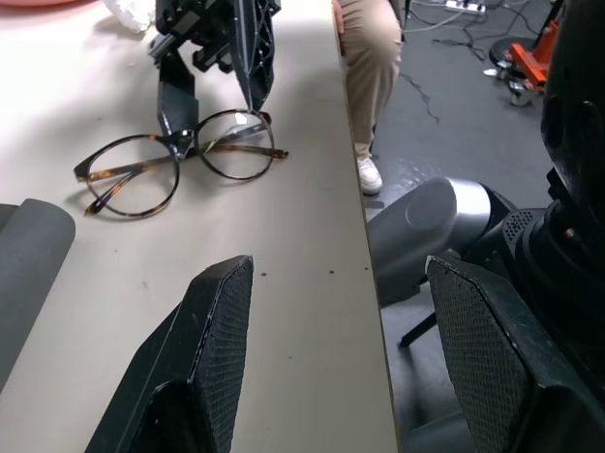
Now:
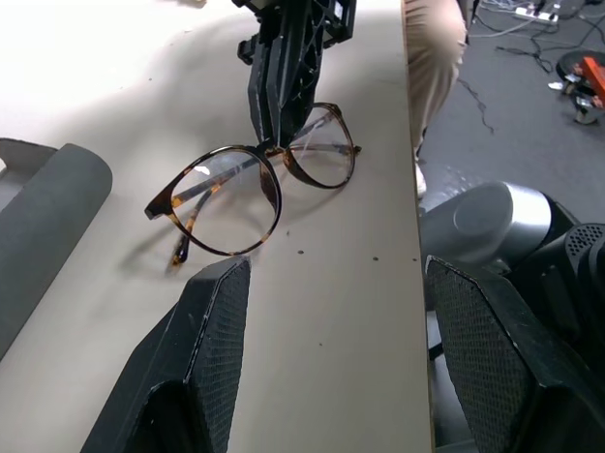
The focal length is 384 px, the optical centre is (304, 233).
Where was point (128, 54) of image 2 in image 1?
[73, 95]
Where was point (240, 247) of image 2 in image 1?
hidden
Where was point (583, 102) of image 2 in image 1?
[516, 85]
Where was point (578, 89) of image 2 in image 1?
[510, 74]
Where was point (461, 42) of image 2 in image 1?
[397, 41]
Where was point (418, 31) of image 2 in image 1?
[356, 34]
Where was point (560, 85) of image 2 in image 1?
[495, 71]
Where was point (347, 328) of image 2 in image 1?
[312, 340]
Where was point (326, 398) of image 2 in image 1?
[299, 405]
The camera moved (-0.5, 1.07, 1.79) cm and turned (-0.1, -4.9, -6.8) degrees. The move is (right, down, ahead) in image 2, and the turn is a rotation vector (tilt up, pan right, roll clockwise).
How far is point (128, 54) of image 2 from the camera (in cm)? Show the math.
Same point in image 1: (73, 95)
Lens distortion: small
Corrected for the turn = (73, 95) rotated by (0.1, 4.9, 6.8) degrees = (132, 77)
Shift in y = 77 − 54 = 23 px
Pixels from centre = 77 − 233 = -156 px
Depth = (focal length × move down − pixels from centre × move ahead) / shift = (384 × 1.07 − (-156) × 1.79) / 23 = (410.88 − (-279.24)) / 23 = 690.12 / 23 = 30.0 cm
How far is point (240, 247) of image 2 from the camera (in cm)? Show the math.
Same point in image 1: hidden, so can't triangulate
Estimated depth ≈ 18.6 cm
